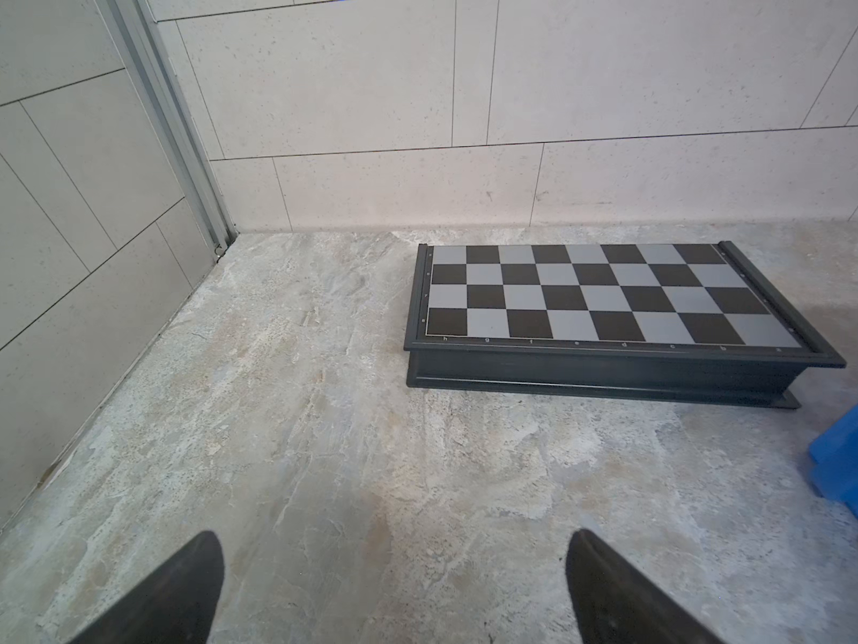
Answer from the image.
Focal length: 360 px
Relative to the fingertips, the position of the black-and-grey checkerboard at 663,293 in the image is higher.
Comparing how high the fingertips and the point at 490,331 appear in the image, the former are lower.
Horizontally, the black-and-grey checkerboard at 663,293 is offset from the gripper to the right.
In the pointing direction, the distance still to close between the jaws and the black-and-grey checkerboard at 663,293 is 170 millimetres.
